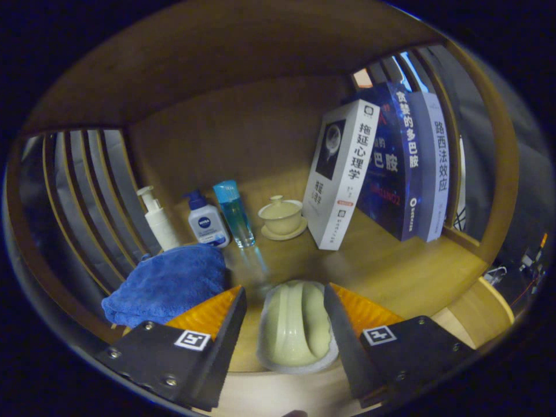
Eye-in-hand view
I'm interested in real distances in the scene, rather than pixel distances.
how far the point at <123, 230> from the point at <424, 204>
49.7 centimetres or so.
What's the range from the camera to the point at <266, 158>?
That's 37.8 centimetres.
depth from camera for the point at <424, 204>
The depth is 21.1 centimetres.
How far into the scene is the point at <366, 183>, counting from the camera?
The camera is 31.9 centimetres from the point at <366, 183>.
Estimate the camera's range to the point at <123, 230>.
26.1 centimetres or so.
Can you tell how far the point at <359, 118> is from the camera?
The depth is 20.1 centimetres.
